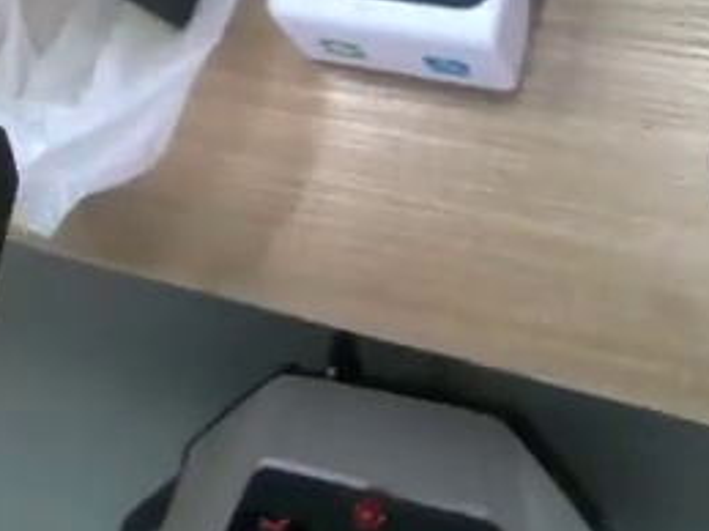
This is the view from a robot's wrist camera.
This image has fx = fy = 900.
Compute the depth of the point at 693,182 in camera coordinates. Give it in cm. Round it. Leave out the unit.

35

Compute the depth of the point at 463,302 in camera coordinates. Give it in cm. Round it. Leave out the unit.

37

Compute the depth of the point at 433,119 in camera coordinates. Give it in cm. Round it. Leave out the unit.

38

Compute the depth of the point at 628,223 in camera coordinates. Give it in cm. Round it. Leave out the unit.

35

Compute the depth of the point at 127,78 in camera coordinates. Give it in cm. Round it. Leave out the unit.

40

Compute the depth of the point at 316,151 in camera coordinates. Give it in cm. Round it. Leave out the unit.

39

